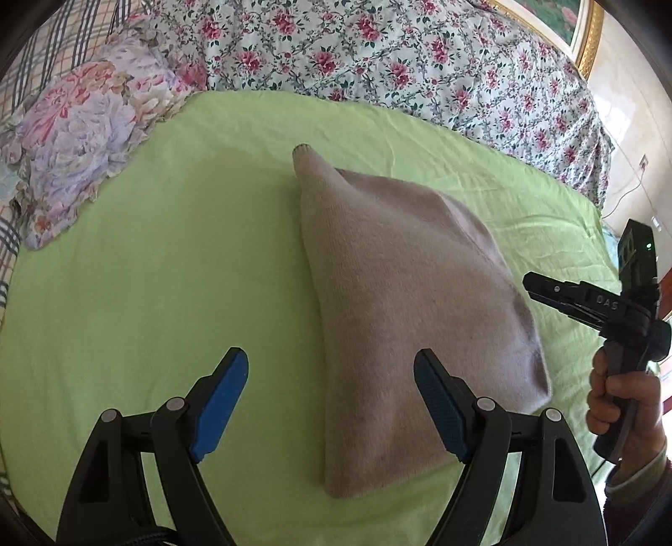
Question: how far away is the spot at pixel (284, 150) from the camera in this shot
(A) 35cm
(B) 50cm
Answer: A

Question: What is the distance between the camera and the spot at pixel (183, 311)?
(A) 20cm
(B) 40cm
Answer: A

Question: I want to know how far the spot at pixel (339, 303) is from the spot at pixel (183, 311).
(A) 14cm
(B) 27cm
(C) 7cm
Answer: A

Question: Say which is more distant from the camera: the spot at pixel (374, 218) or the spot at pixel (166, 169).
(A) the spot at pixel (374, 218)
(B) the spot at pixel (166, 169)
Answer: B

